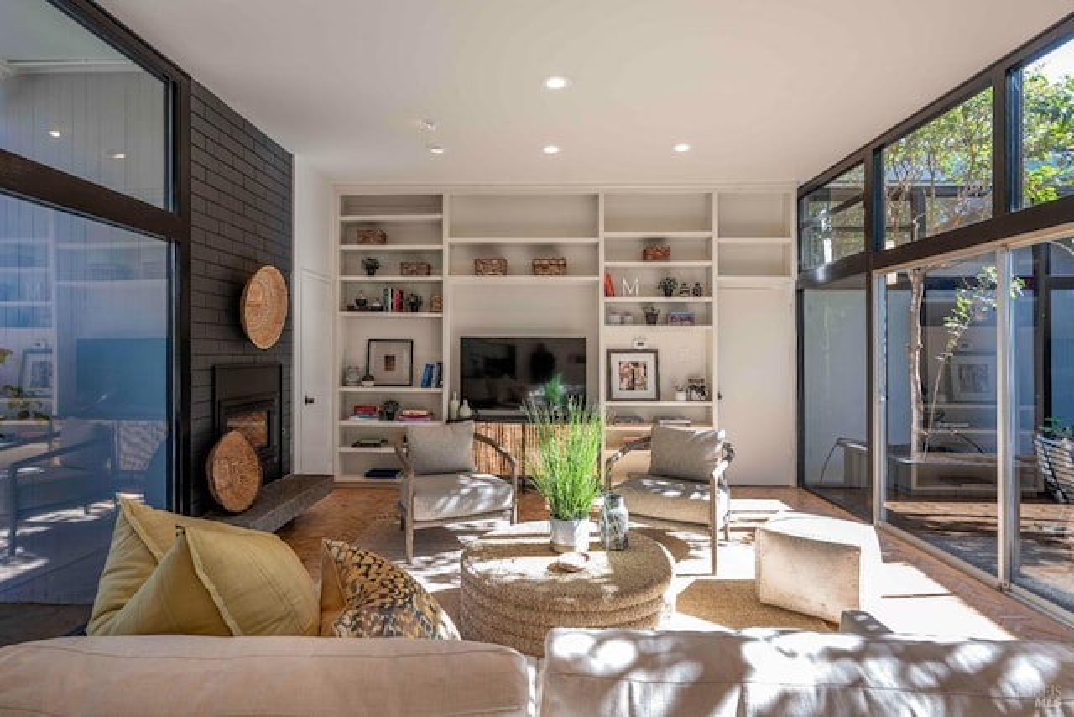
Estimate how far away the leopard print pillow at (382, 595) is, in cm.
121.8
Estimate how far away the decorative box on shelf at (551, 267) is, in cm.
579.3
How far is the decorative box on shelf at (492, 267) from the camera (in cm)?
579.7
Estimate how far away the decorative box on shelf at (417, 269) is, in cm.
589.1
